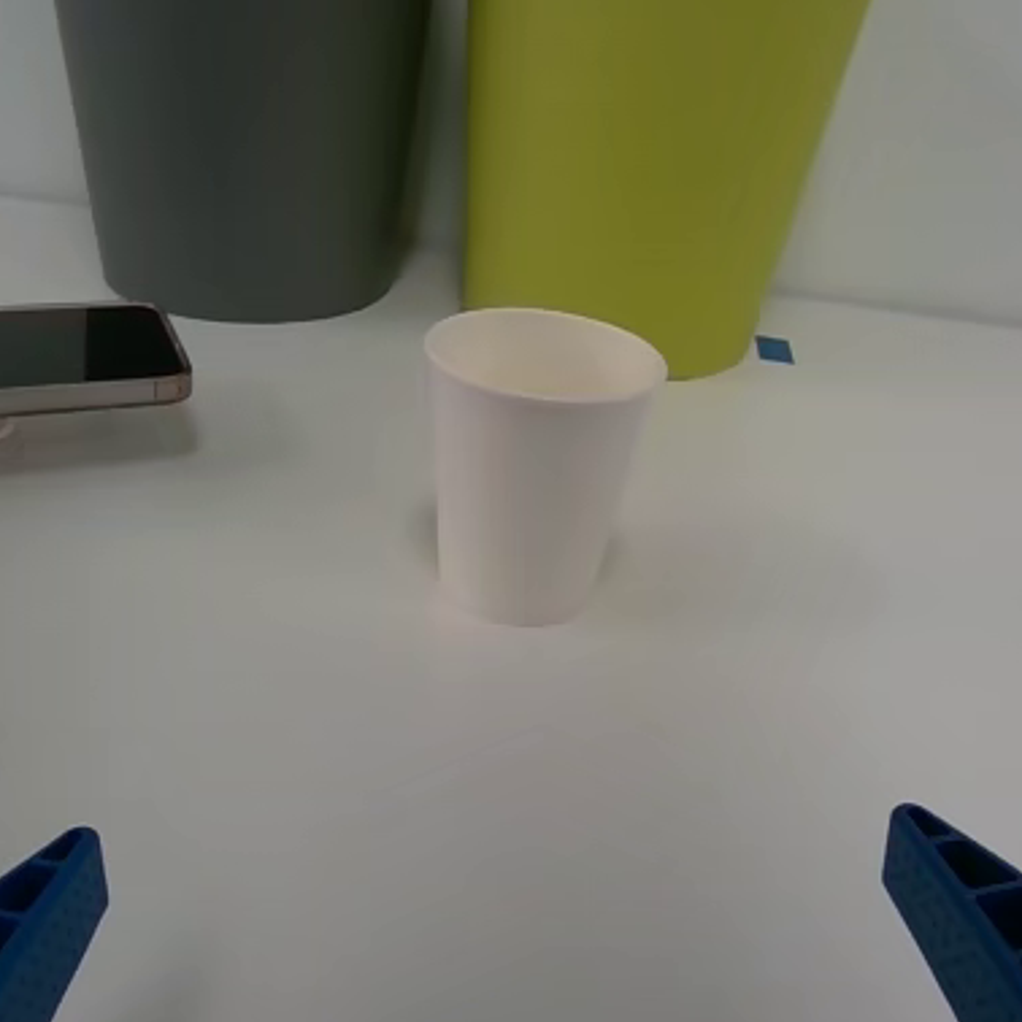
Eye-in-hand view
Distance of the white paper cup from the lens? [inches] Just the number.
11.6
Distance of the dark phone from the lens? [inches] Just the number.
14.9
Is the white paper cup small enough across to fit a 1 inch opening?
No.
How long is the white paper cup, measured along its longest visible side? [inches] Just the number.
3.9
